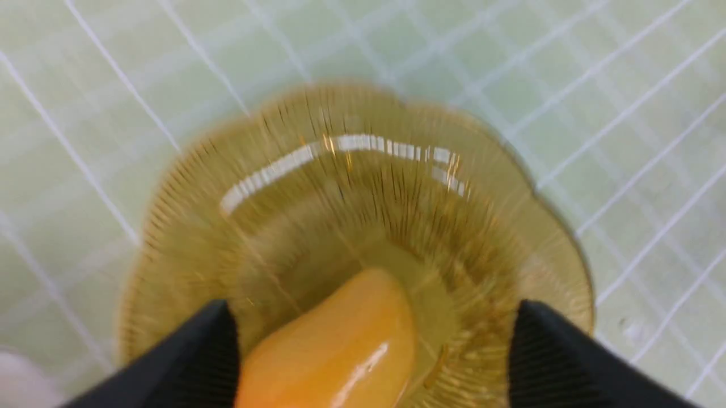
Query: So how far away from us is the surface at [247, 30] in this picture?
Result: Somewhere near 14.8 inches.
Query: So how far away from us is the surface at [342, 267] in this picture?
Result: Somewhere near 12.7 inches.
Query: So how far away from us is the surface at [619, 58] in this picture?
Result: Somewhere near 18.2 inches.
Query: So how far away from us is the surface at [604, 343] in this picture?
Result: Somewhere near 13.5 inches.
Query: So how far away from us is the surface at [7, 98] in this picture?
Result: Somewhere near 12.5 inches.
